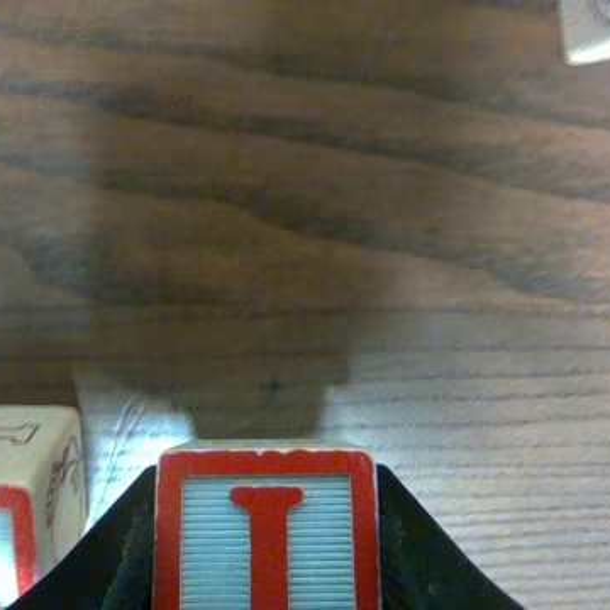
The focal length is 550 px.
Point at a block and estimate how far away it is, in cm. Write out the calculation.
Location: (265, 502)
Endpoints: (156, 525), (377, 525)
Size in pixels = 377 - 156 = 221 px
True size: about 3.0 cm
Depth = focal length * true size / size in pixels = 550 * 3.0 / 221 = 7.5 cm
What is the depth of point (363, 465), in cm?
7.6
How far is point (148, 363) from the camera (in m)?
0.11
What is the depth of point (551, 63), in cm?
10.2
